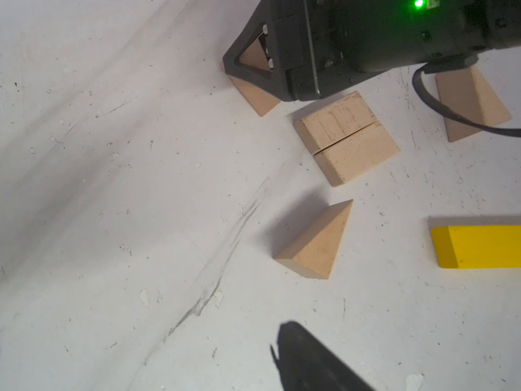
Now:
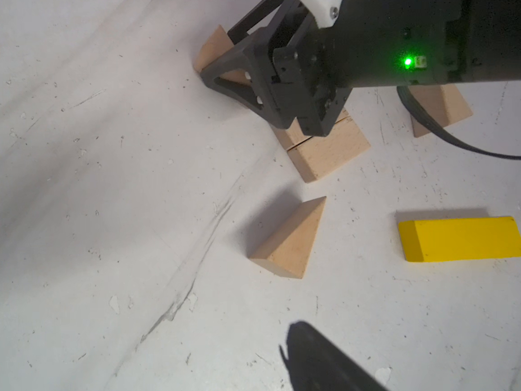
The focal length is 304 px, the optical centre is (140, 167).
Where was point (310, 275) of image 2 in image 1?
[336, 276]
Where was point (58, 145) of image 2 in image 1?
[93, 148]
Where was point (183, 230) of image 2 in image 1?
[210, 230]
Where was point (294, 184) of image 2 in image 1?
[320, 188]
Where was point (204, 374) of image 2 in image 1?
[230, 368]
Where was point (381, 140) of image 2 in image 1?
[412, 144]
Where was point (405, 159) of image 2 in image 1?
[438, 164]
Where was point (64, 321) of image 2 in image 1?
[98, 311]
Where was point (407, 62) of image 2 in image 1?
moved
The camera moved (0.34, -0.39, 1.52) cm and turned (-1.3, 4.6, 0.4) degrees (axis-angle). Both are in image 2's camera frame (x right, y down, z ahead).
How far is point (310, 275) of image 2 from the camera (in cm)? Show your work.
In image 1: (336, 276)
Lens distortion: small, but non-square pixels can throw off triangulation
Depth ≈ 23.1 cm
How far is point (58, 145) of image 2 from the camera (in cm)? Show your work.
In image 1: (93, 148)
Lens distortion: small
With the camera's turn undone = (93, 148) rotated by (1.3, -4.6, -0.4) degrees = (67, 141)
Shift in x = 67 - 58 = 9 px, too small to triangulate
Depth ≈ 23.7 cm
